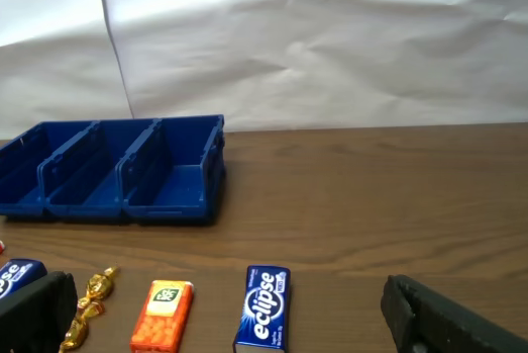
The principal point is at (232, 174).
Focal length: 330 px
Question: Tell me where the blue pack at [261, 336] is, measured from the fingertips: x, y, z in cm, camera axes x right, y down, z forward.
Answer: [2.1, 8.8, 14.1]

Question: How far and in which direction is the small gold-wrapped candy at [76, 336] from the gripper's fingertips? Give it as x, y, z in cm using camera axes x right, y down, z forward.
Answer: [-4.3, 1.3, -1.0]

